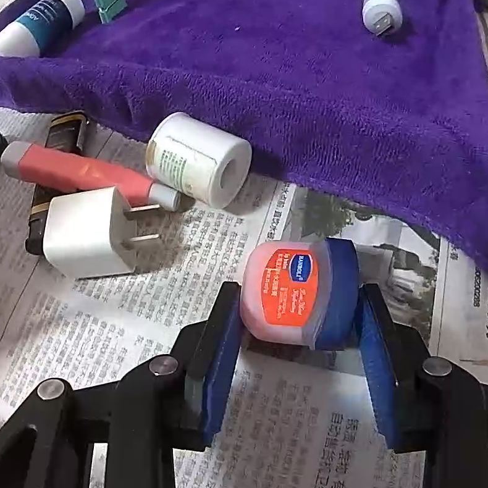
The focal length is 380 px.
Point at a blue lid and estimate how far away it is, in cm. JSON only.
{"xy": [345, 274], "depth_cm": 11.1}
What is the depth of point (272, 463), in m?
0.095
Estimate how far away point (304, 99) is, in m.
0.129
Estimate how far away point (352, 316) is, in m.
0.106
